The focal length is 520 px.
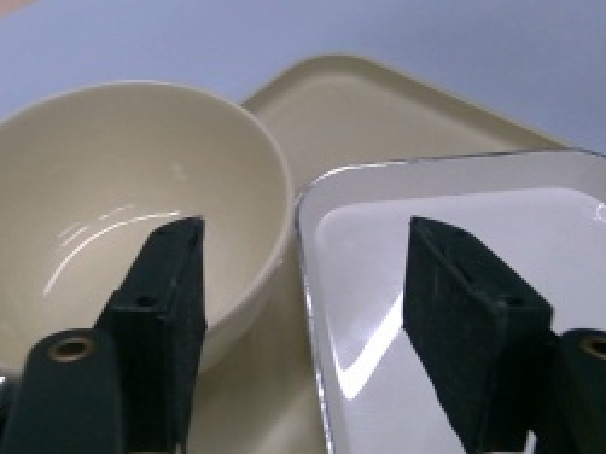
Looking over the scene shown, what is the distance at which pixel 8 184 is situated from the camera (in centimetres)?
18.4

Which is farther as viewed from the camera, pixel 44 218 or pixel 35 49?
pixel 35 49

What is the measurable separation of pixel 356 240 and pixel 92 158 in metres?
0.12

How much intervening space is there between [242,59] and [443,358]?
27.1 cm

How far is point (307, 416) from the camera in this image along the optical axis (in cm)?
18.3

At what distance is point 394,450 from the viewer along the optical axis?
0.18m

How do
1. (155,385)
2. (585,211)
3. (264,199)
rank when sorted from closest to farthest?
1. (155,385)
2. (264,199)
3. (585,211)

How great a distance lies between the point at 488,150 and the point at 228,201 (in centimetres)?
13.9

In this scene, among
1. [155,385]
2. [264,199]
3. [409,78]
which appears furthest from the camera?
[409,78]

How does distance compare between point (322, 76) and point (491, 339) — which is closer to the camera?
point (491, 339)

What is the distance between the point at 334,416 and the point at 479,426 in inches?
4.41

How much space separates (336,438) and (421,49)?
0.804 ft

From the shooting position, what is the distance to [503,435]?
0.258ft

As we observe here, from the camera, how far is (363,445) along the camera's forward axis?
178 mm

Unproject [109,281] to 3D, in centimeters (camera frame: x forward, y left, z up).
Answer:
(21.1, 8.0, -2.3)

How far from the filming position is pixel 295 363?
0.640 ft

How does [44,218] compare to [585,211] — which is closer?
[44,218]

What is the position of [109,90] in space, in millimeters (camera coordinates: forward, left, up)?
(194, 74, 52)

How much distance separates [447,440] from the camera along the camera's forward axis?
0.18 metres

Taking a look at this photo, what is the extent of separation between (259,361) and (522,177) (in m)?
0.15

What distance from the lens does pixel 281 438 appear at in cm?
17.8

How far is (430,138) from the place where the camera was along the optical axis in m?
0.28

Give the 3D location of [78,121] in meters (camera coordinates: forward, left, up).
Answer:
(0.195, 0.087, 0.041)
